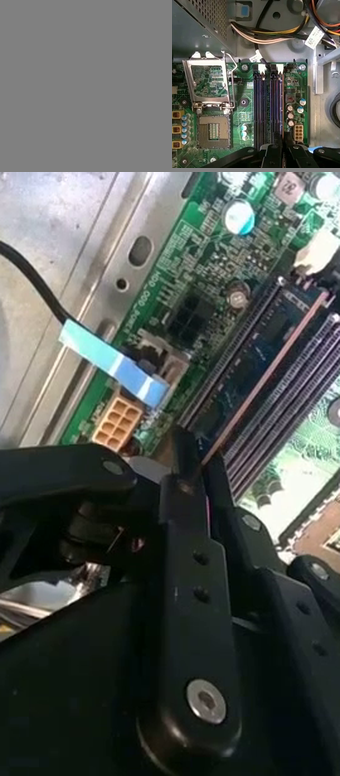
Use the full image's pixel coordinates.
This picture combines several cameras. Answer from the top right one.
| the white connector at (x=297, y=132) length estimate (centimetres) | 2.1 |
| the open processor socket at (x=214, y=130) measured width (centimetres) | 4.0 |
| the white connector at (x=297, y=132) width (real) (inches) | 0.5 |
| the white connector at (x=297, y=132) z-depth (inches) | 6.8 |
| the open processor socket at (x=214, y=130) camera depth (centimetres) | 18.2 |
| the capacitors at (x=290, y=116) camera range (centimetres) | 17.2 |
